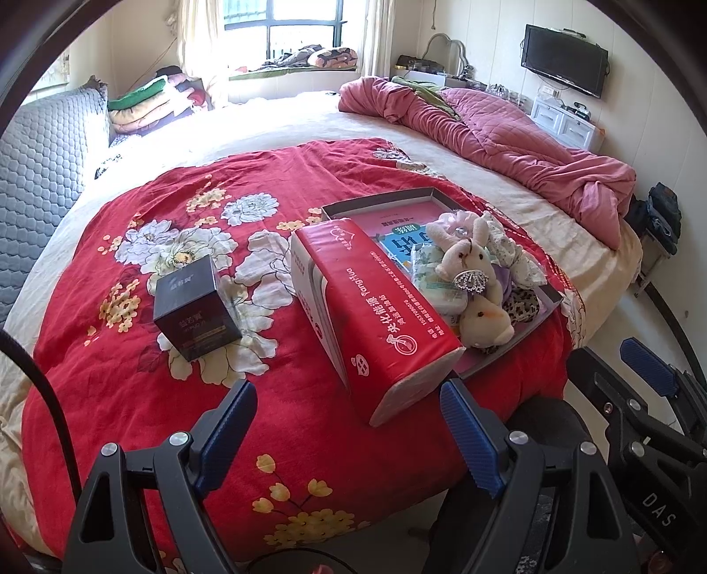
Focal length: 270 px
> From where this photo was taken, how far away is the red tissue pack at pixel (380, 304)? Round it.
20 cm
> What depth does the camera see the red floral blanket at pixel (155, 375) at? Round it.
23 cm
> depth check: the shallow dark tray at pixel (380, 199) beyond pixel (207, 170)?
nope
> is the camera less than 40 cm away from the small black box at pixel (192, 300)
yep
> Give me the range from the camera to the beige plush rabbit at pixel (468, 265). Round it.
22 cm
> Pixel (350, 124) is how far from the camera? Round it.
84 cm
